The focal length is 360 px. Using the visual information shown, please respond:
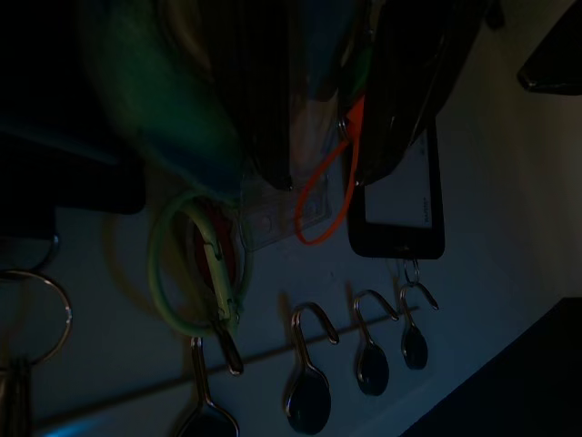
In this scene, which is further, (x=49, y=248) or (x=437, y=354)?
(x=437, y=354)

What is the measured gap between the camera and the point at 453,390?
21.8cm

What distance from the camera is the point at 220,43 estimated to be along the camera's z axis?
6.5 cm

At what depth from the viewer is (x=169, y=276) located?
0.340ft

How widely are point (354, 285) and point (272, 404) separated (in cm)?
6.8

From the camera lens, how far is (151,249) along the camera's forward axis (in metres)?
0.097

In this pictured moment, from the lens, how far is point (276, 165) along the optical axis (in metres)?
0.091

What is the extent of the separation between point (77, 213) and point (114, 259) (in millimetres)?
15

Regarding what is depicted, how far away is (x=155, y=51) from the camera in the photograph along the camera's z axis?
0.071 m

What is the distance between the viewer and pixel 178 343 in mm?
105

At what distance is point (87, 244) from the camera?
0.305 ft

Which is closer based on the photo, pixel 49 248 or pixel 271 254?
pixel 49 248

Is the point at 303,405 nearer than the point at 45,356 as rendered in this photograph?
No

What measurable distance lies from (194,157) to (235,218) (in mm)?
36

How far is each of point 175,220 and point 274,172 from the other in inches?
1.33

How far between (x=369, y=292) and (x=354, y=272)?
0.039 feet

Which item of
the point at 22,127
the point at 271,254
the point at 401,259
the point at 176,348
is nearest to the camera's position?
the point at 22,127

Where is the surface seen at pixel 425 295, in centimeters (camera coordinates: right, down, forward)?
(7.6, 4.1, 20.1)

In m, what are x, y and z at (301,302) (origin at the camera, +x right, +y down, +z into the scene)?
(0.005, 0.032, 0.144)

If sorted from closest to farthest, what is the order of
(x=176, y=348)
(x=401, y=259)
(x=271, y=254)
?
(x=176, y=348) < (x=271, y=254) < (x=401, y=259)

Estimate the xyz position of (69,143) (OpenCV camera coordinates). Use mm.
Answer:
(-48, -17, 77)

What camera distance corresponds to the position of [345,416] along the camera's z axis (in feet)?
0.485
